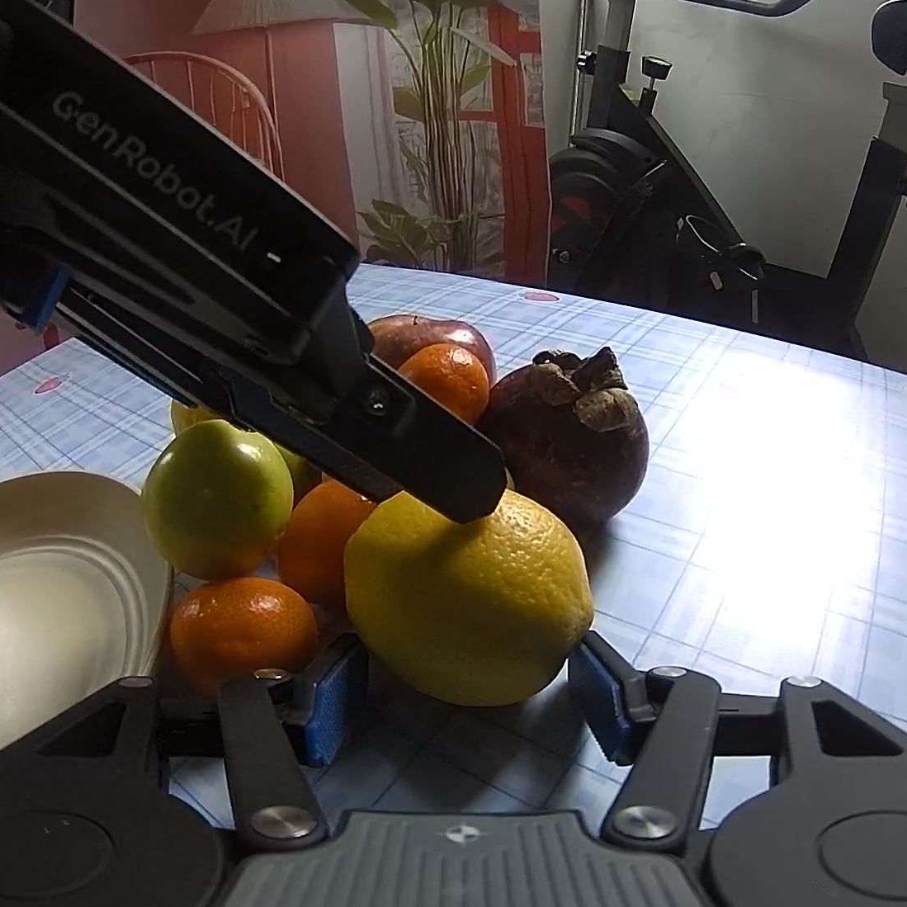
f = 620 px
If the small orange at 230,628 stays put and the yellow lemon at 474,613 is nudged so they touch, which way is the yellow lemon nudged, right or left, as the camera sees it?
left
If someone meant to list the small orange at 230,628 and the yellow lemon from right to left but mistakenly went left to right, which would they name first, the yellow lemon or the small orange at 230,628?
the small orange
